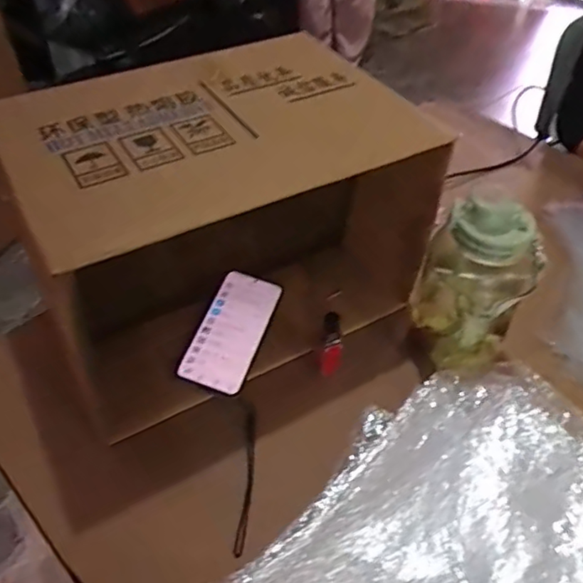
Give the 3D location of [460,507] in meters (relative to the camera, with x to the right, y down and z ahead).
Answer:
(0.156, 0.199, 0.528)

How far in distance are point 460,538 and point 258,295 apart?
336mm

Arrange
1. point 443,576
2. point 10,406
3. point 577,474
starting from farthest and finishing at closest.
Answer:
point 10,406 > point 577,474 > point 443,576

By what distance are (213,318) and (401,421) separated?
23.9 centimetres

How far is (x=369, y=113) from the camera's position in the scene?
610 millimetres

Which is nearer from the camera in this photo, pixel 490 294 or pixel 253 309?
pixel 490 294

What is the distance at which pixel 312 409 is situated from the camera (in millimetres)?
619

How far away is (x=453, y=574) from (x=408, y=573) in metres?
0.04

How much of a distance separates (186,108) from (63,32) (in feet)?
5.99

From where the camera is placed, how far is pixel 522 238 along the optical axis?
1.732ft

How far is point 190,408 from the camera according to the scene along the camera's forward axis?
0.61 meters

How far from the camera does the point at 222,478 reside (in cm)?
55.9

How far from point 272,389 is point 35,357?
27.4 centimetres

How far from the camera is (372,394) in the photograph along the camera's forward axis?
0.64 m

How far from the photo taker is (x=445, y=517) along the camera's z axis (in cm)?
52.2

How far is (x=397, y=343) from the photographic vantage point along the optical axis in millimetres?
689

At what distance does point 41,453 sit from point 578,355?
1.984 ft

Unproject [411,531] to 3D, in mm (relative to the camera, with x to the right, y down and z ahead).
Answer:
(108, 216, 514)

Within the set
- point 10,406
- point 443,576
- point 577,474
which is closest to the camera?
point 443,576

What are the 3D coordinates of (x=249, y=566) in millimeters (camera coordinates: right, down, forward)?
(-36, 235, 488)

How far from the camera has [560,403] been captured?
610 mm

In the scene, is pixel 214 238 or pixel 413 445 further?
pixel 214 238

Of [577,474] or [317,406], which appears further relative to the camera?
[317,406]
